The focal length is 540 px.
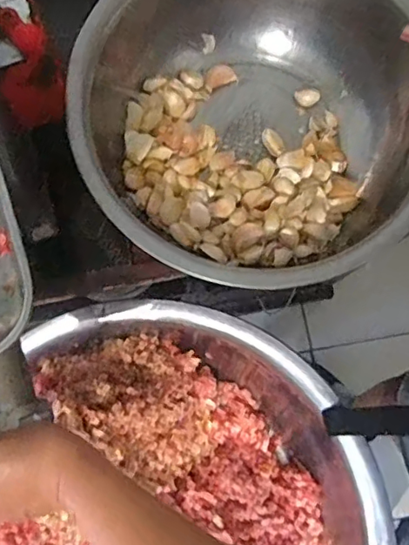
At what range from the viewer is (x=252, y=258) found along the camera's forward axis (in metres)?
0.568

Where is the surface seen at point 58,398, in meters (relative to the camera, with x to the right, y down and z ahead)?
(-0.176, 0.148, 0.646)

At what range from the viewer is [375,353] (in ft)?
4.873

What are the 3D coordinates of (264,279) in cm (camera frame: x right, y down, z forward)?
(5.3, 0.4, 49.5)

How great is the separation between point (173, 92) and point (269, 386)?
1.392ft

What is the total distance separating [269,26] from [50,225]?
1.130ft

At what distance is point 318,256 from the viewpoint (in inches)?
22.74

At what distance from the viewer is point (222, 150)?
0.643 meters

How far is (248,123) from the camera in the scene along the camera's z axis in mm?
654

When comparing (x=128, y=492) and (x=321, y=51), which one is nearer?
(x=128, y=492)

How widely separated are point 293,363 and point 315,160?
10.48 inches

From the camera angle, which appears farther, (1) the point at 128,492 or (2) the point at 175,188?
(2) the point at 175,188

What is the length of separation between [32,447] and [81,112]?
0.311 metres

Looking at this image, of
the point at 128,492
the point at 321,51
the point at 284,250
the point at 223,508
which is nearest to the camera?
the point at 128,492

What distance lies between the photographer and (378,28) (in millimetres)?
590

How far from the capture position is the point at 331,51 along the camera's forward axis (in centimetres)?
63.0

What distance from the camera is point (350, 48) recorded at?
61.8cm

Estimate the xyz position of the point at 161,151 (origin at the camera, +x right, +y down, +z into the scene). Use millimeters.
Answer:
(-51, -143, 620)

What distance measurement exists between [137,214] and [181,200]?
1.95 inches

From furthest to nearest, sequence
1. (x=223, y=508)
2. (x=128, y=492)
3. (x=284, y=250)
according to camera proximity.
(x=223, y=508)
(x=284, y=250)
(x=128, y=492)

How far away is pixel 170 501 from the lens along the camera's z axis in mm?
750

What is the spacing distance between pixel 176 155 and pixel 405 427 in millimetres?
380

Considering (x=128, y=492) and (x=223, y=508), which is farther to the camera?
(x=223, y=508)
